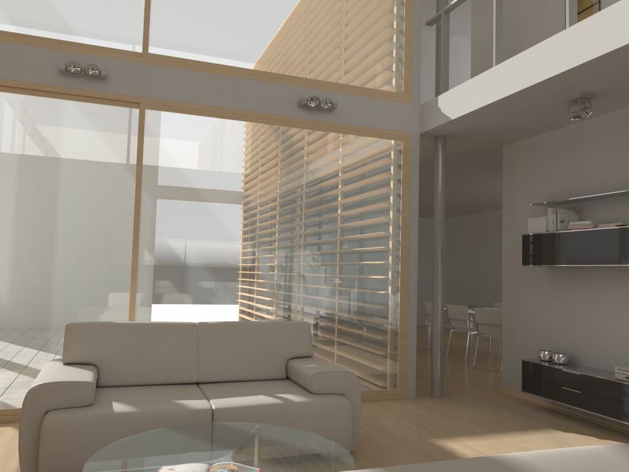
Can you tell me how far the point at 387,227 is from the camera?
18.0 ft

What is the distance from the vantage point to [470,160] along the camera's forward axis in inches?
272

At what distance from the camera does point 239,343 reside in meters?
4.02

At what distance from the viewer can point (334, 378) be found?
3663mm

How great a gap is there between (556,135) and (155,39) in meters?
3.88

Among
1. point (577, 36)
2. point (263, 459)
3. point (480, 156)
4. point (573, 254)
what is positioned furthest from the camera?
point (480, 156)

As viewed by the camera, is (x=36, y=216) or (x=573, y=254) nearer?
(x=36, y=216)

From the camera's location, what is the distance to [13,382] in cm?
428

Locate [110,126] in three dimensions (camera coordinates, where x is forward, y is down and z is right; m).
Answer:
(4.63, -0.93, -1.74)

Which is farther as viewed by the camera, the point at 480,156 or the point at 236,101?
the point at 480,156

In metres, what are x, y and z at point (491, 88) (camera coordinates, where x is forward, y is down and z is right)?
(4.60, -1.25, 1.50)

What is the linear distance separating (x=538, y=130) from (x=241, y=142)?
293 centimetres

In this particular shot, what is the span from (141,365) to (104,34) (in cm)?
284

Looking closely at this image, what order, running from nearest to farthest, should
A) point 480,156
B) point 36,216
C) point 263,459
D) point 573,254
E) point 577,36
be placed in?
point 263,459
point 577,36
point 36,216
point 573,254
point 480,156

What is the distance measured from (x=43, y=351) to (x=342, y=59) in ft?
12.4

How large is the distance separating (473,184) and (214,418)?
656 centimetres

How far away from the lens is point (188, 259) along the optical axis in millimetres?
4771

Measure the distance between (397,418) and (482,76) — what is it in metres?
3.04

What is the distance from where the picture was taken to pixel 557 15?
5.42 meters

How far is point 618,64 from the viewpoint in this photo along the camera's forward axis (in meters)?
3.70

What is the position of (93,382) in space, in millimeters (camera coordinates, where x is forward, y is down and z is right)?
(3177, 854, -1288)

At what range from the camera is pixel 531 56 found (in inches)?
164

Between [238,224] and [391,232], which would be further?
[391,232]
